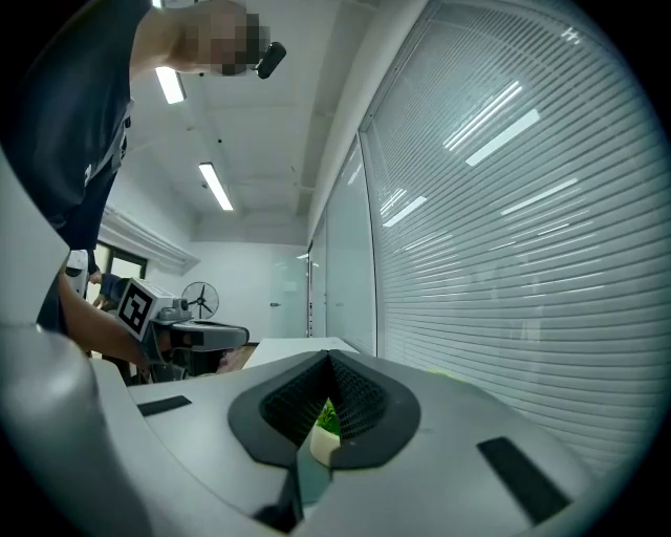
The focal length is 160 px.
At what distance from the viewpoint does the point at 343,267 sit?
1.289 metres

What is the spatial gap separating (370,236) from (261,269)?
10.784 ft

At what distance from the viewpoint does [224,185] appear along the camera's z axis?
2506 mm

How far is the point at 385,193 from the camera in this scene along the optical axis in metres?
0.731

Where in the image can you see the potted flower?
(325, 432)

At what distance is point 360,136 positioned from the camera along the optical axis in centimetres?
97.8

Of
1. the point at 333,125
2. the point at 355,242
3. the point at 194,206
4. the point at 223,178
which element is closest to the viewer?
the point at 355,242

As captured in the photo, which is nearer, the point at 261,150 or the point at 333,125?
the point at 333,125

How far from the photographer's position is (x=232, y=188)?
275.0 centimetres

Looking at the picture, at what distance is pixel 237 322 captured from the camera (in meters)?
3.121

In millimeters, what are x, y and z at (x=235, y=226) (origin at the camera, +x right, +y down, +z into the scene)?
(-2504, -1090, 3522)

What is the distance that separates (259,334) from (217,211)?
3.198m

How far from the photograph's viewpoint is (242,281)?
3334 mm

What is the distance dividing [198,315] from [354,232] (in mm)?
3378

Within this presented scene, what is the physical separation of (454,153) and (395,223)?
357 mm

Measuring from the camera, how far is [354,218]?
1.088 meters

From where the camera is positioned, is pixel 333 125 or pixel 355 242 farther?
pixel 333 125

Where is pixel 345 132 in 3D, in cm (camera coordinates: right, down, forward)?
(9.9, -132.1, 124.8)
